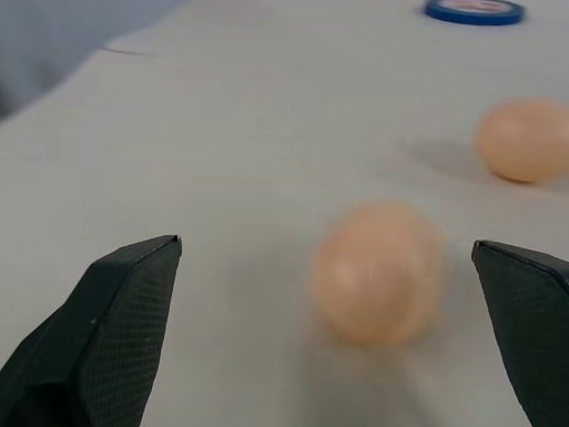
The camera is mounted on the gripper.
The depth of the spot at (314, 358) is 14 cm.
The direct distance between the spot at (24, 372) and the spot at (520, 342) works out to 8 cm.
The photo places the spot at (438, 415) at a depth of 13 cm.
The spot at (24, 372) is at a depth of 6 cm.
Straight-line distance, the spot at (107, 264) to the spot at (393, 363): 10 cm.
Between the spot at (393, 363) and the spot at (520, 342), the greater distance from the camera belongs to the spot at (393, 363).
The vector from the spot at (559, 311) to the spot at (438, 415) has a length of 7 cm.
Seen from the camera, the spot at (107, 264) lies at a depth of 8 cm.
